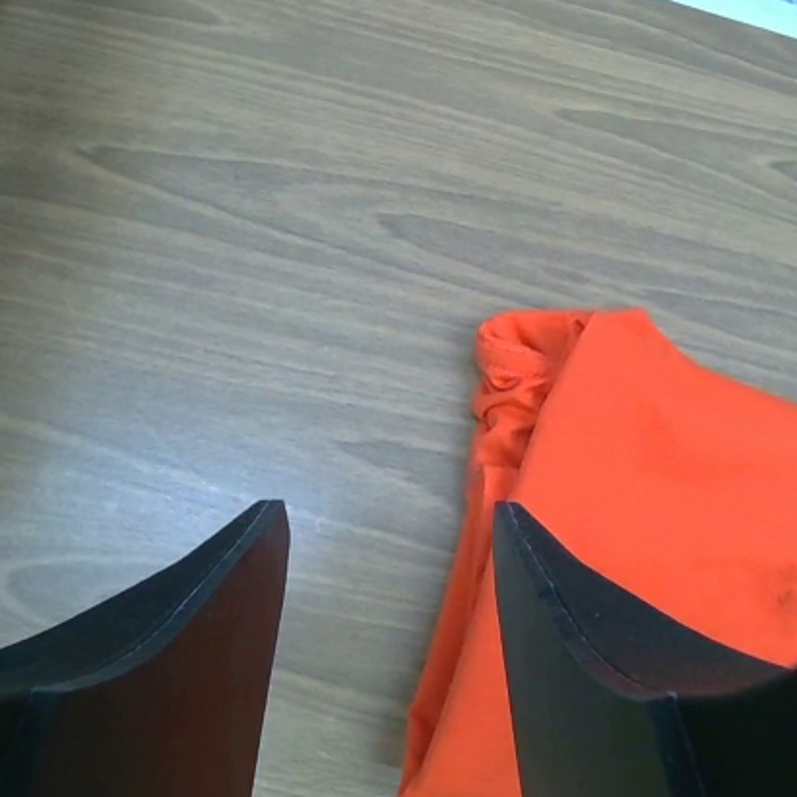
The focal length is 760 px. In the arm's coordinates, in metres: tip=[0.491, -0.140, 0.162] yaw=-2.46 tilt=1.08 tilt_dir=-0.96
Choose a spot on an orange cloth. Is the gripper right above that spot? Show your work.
Orange cloth: pixel (796, 532)
Going straight down, the gripper lands at: (355, 551)
Offset right in the image ≈ 0.153 m
Offset up in the image ≈ 0.005 m
Image right, in the arm's axes = (cos(yaw), sin(yaw)) = (cos(-2.46), sin(-2.46)) = (-0.777, -0.630)
Image up, in the arm's axes = (-sin(yaw), cos(yaw)) = (0.630, -0.777)
Move = offset right × image right + offset up × image up = 0.153 × (-0.777, -0.630) + 0.005 × (0.630, -0.777) = (-0.116, -0.100) m
Goal = tip + move = (0.491, -0.140) + (-0.116, -0.100) = (0.375, -0.240) m
Distance to move = √((-0.116)² + (-0.100)²) = 0.153 m
Lined up (within 0.02 m)? 0.153 ≥ 0.02, so no
